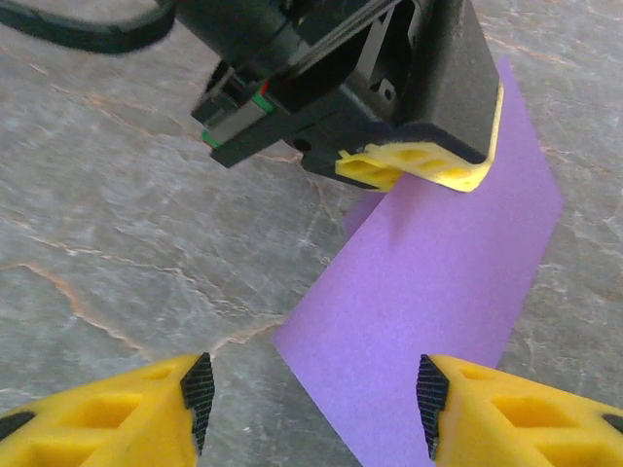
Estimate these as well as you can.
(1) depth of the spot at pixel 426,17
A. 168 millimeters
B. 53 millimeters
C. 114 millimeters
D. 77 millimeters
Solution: C
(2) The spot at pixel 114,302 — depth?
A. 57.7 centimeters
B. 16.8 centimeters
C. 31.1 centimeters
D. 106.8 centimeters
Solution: B
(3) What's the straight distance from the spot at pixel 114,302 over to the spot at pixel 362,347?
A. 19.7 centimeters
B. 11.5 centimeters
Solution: B
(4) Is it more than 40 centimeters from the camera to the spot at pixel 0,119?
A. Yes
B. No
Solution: B
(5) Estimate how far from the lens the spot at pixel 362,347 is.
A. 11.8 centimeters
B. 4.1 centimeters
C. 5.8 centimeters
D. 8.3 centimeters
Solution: A
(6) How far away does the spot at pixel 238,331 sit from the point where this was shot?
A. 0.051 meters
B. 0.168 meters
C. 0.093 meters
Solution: B
